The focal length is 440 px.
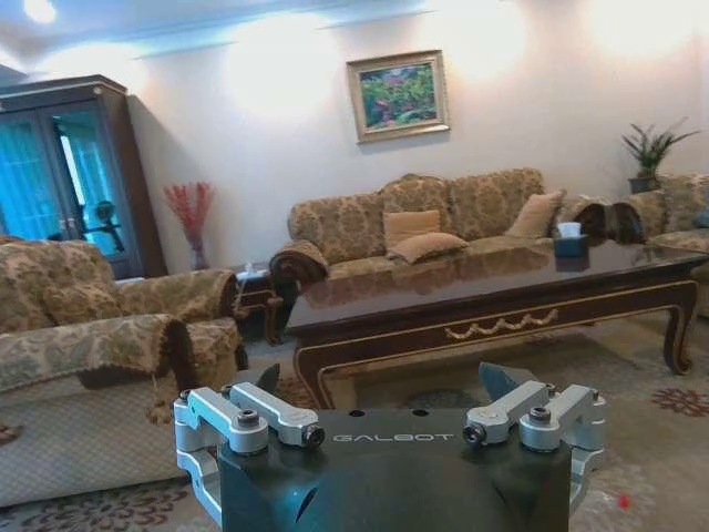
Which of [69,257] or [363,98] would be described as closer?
[69,257]

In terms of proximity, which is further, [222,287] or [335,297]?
[222,287]

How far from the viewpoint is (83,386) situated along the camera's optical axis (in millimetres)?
1447

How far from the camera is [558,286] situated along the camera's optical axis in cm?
175.0

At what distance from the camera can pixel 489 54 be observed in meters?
3.747

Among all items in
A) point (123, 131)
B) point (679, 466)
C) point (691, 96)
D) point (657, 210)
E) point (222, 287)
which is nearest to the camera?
point (679, 466)

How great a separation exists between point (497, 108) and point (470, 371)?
2.586 meters

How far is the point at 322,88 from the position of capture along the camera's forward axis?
12.206 feet

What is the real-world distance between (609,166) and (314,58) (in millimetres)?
2803

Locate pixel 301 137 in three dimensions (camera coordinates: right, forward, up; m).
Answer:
(-0.473, 3.776, 1.168)

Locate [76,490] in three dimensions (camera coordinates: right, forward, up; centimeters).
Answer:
(-105.9, 164.6, -82.1)

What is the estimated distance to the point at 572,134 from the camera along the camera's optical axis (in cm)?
388.8

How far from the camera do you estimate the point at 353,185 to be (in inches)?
152.05

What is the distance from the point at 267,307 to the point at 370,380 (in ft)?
3.501

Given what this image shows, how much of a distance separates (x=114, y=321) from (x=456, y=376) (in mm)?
1587

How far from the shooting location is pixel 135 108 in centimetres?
366.9

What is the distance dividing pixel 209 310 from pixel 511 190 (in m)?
2.570

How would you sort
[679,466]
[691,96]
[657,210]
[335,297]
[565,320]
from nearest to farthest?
[679,466], [565,320], [335,297], [657,210], [691,96]

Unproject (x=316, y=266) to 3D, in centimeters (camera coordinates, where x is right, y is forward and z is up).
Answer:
(-27.6, 300.4, 4.6)

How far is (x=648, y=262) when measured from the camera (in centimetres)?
181.6

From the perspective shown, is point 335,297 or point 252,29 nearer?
point 335,297

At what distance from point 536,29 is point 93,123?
3693 mm

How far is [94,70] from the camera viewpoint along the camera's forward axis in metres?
3.606
